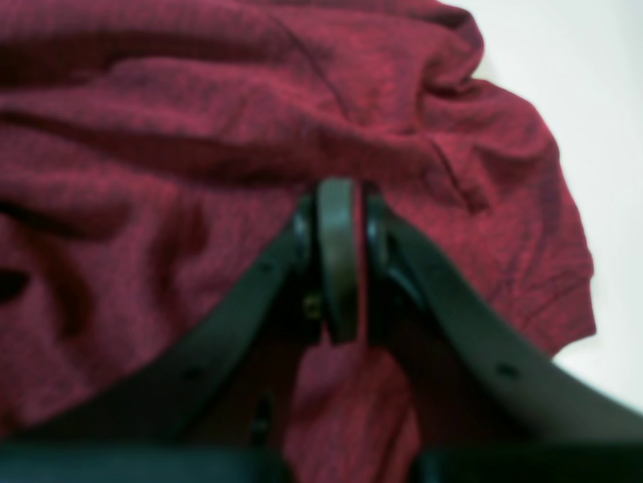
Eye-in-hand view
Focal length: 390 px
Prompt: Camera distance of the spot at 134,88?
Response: 12.5 centimeters.

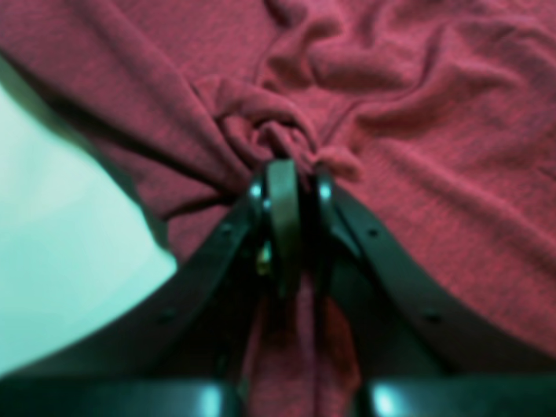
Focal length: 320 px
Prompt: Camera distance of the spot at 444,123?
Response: 15.5 centimeters.

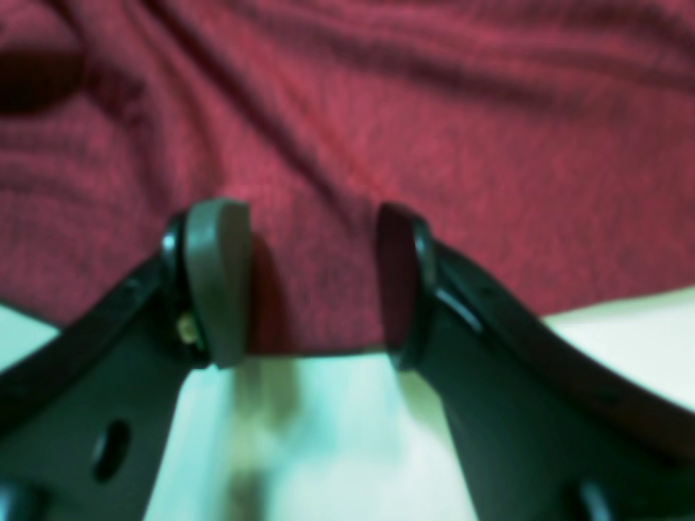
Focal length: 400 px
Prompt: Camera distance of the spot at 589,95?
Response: 13.0 centimeters.

